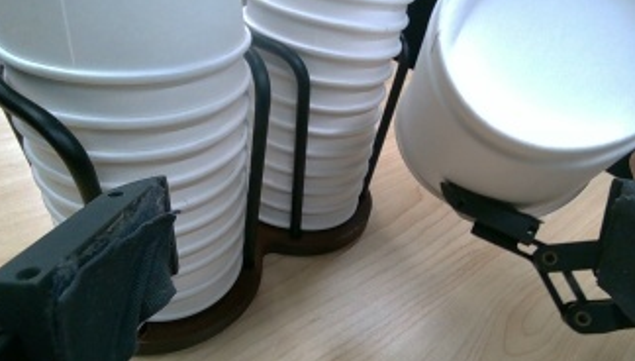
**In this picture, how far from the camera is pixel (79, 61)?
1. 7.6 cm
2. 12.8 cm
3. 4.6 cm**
2

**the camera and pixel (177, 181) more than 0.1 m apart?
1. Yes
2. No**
1

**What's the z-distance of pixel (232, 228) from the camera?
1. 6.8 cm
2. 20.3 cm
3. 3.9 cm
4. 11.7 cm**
2

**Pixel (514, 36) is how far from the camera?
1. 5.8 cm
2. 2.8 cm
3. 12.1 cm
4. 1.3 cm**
3

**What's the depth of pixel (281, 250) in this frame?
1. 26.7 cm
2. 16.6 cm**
1

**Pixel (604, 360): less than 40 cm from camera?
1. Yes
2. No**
1

